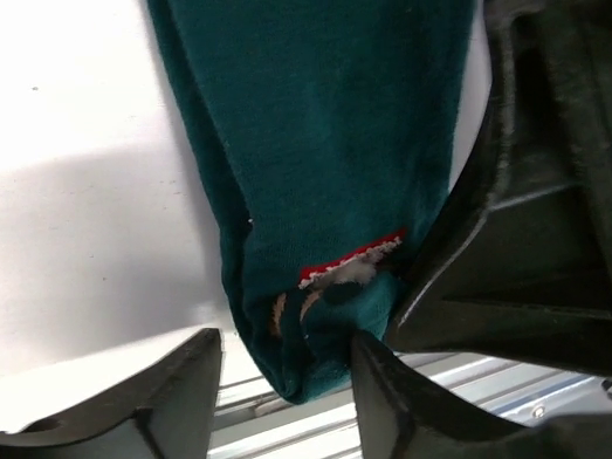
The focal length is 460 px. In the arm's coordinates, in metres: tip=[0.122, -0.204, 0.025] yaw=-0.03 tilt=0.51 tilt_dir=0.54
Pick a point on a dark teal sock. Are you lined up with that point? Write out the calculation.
Dark teal sock: at (318, 105)
Spot straight below the gripper: (276, 325)
Offset right in the image ≈ 0.016 m
Offset up in the image ≈ 0.069 m
Image right, in the arm's axes = (cos(yaw), sin(yaw)) = (cos(-0.03), sin(-0.03)) = (1.000, -0.030)
Image up, in the arm's axes = (-sin(yaw), cos(yaw)) = (0.030, 1.000)
Move = offset right · image right + offset up · image up = 0.016 · (1.000, -0.030) + 0.069 · (0.030, 1.000) = (0.018, 0.069) m
Goal = tip + move = (0.122, -0.204) + (0.018, 0.069) = (0.140, -0.135) m
Length of the move = √(0.018² + 0.069²) = 0.071 m
Lined up (within 0.02 m)? 0.071 ≥ 0.02, so no
